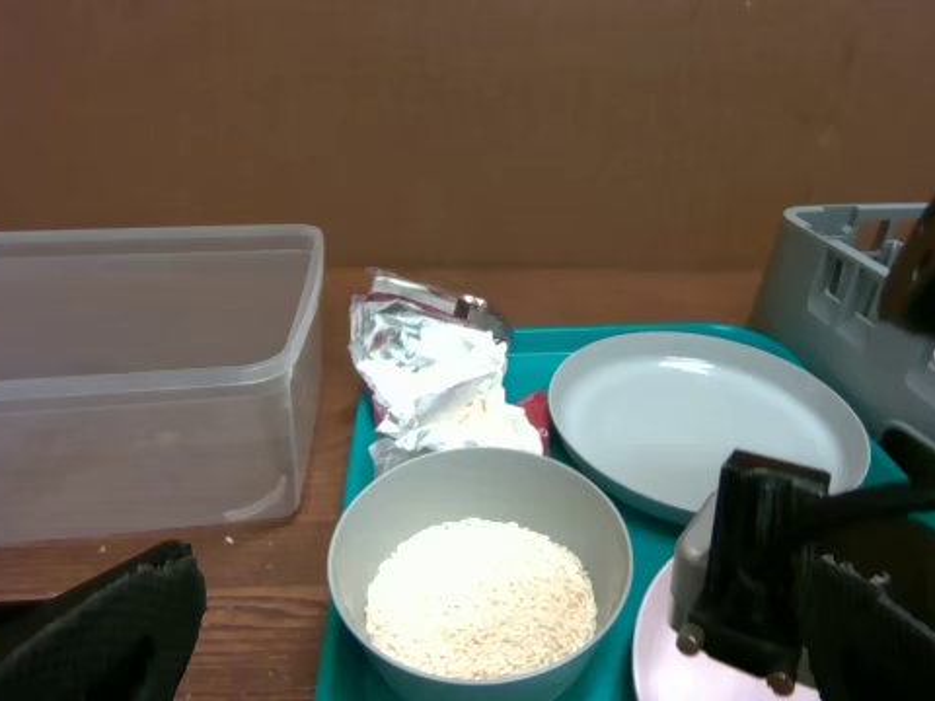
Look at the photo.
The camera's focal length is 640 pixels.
Question: In the image, is the foil wrapper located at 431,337 down or up with respect to the bowl located at 470,483?
Answer: up

Question: As pictured, are the gripper fingers to the left or the right of the bowl located at 470,483?
Answer: right

Question: Name the horizontal side of the gripper, as seen in the picture, where the foil wrapper is.
Answer: left

